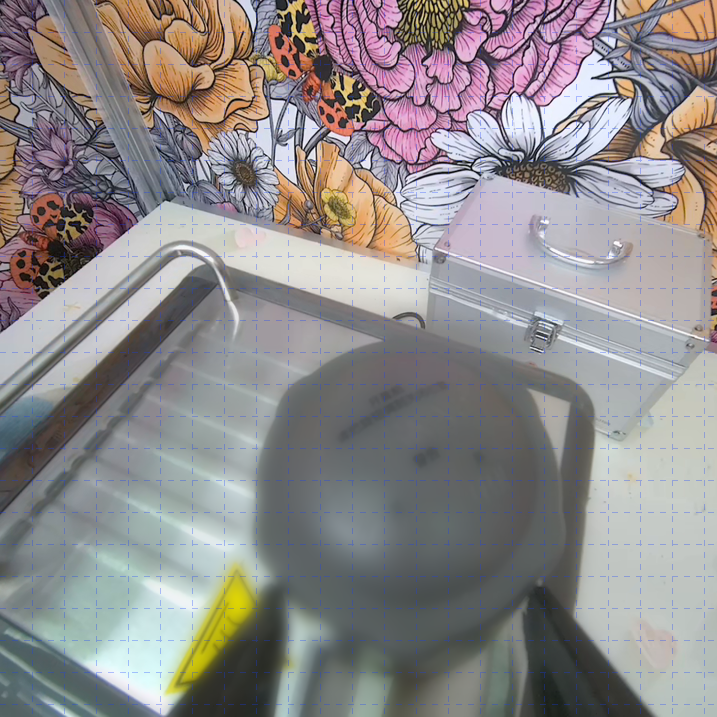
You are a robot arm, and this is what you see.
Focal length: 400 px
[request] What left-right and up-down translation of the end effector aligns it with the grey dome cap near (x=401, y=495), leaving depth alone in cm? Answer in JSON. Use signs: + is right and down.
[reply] {"right_cm": -0.2, "down_cm": -2.7}
